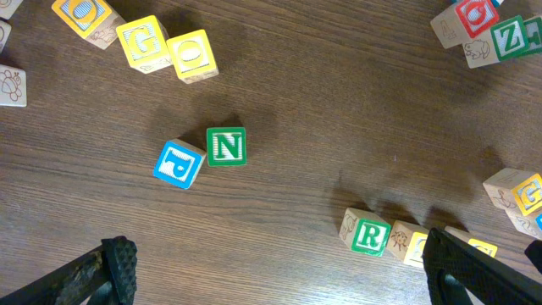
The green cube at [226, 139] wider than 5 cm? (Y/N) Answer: N
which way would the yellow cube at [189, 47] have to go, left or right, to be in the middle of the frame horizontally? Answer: right
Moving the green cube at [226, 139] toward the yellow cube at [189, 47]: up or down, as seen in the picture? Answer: up
